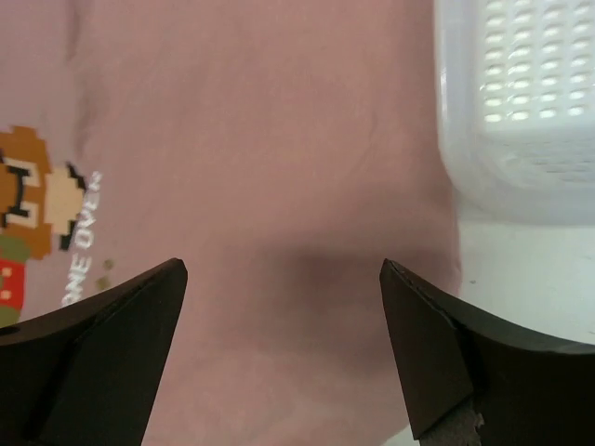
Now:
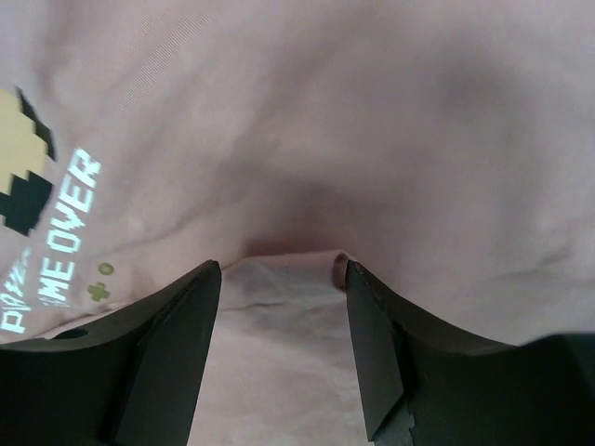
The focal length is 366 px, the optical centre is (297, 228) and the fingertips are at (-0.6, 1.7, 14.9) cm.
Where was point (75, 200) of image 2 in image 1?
[90, 203]
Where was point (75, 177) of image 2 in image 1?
[90, 188]
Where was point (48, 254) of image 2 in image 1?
[75, 251]
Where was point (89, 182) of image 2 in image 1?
[97, 187]
